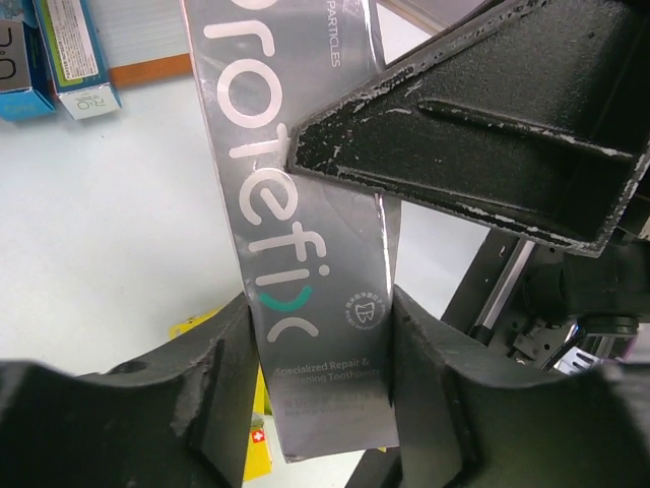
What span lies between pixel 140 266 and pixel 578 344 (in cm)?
46.6

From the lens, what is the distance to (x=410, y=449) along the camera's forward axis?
10.2 cm

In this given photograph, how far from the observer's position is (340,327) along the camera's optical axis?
0.12m

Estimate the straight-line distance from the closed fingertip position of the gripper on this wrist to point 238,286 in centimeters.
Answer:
27.0

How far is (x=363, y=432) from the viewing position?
134 millimetres

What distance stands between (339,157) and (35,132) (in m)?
0.46

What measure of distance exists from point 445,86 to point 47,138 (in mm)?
472

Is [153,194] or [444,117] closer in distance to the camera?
[444,117]

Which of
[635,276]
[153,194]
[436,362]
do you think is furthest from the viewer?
[153,194]

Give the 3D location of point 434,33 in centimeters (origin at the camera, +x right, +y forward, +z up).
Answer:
(14.1, 52.4, 28.4)

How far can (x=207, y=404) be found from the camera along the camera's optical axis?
77mm

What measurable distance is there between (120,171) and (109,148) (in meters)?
0.03

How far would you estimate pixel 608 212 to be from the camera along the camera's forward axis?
9.1 centimetres

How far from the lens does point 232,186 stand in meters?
0.11

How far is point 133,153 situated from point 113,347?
205 millimetres

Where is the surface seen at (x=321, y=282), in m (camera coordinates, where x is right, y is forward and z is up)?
(-0.002, 0.120, -0.011)

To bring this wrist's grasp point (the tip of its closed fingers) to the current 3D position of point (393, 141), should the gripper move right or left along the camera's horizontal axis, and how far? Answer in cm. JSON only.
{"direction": "right", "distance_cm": 1.9}

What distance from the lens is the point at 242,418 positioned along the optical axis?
10.6cm

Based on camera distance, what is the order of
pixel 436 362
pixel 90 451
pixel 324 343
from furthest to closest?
pixel 324 343 > pixel 436 362 > pixel 90 451

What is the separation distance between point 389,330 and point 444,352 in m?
0.04

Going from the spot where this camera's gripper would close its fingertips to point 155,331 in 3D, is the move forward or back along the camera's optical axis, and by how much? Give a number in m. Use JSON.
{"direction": "forward", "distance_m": 0.234}

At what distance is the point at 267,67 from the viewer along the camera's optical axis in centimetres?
10.4

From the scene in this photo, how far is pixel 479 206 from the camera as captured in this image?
0.332ft

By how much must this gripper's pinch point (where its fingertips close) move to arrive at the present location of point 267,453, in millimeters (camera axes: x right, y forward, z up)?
(-51, 194, -162)

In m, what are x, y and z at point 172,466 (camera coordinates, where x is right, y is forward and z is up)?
(-0.026, 0.065, -0.036)

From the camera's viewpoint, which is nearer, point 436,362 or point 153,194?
point 436,362

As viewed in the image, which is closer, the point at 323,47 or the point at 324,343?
the point at 323,47
